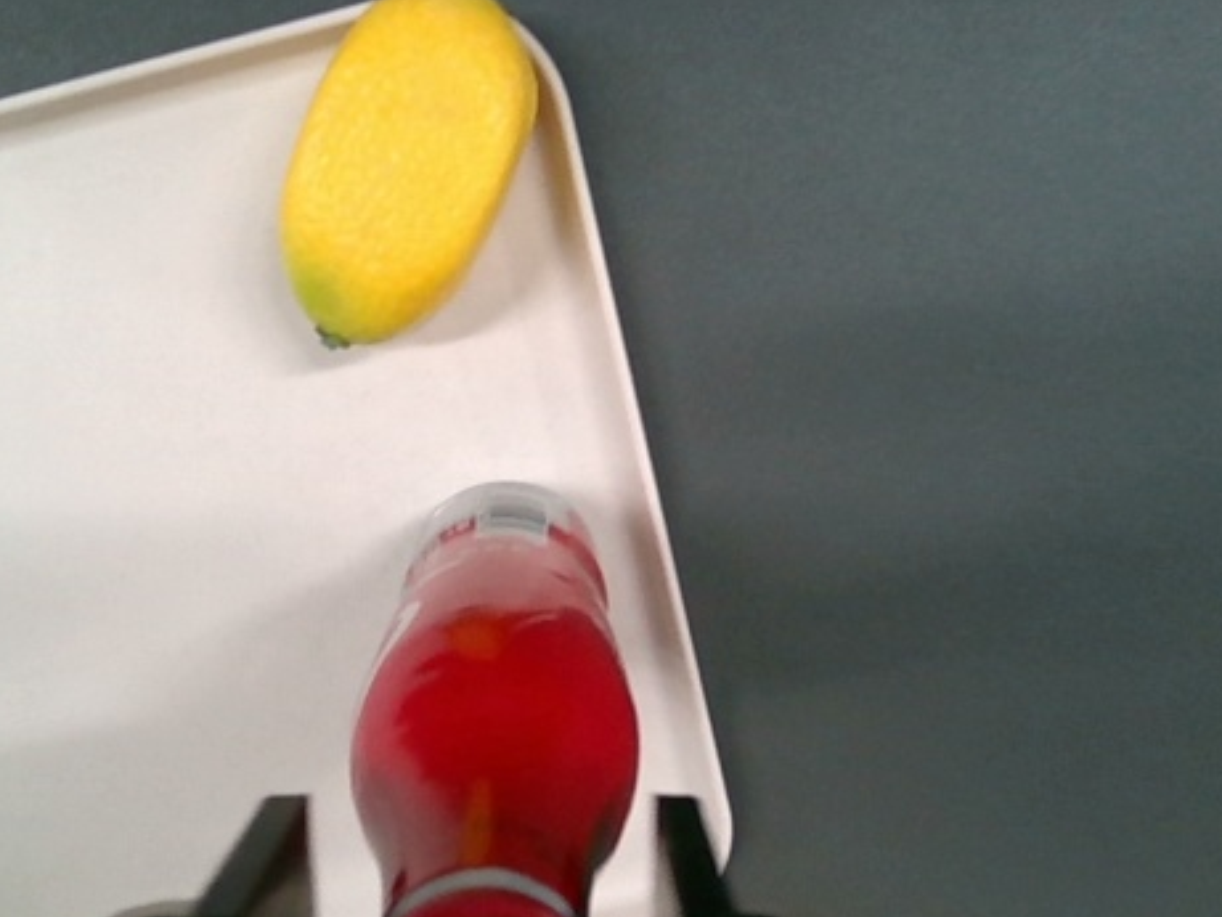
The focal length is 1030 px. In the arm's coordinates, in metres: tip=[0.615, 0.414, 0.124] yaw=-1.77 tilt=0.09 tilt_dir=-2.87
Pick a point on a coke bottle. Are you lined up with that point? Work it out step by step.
Coke bottle: at (491, 769)
Where the gripper would land: (467, 845)
Offset right in the picture ≈ 0.005 m
Offset up in the picture ≈ 0.011 m
Picture right, in the arm's axes = (cos(yaw), sin(yaw)) = (cos(-1.77), sin(-1.77)) = (-0.198, -0.980)
Picture up, in the arm's axes = (-sin(yaw), cos(yaw)) = (0.980, -0.198)
Move = offset right × picture right + offset up × picture up = 0.005 × (-0.198, -0.980) + 0.011 × (0.980, -0.198) = (0.010, -0.007) m
Target = tip + move = (0.615, 0.414) + (0.010, -0.007) = (0.625, 0.407) m
Length of the move = √(0.010² + (-0.007)²) = 0.012 m
Lined up (within 0.02 m)? 0.012 < 0.02, so yes
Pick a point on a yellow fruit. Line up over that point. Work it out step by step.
Yellow fruit: at (409, 160)
Where the gripper would land: (467, 845)
Offset right in the picture ≈ -0.011 m
Offset up in the picture ≈ 0.110 m
Picture right, in the arm's axes = (cos(yaw), sin(yaw)) = (cos(-1.77), sin(-1.77)) = (-0.198, -0.980)
Picture up, in the arm's axes = (-sin(yaw), cos(yaw)) = (0.980, -0.198)
Move = offset right × picture right + offset up × picture up = -0.011 × (-0.198, -0.980) + 0.110 × (0.980, -0.198) = (0.110, -0.011) m
Target = tip + move = (0.615, 0.414) + (0.110, -0.011) = (0.725, 0.403) m
Length of the move = √(0.110² + (-0.011)²) = 0.111 m
Lined up to begin with (within 0.02 m)? 0.111 ≥ 0.02, so no
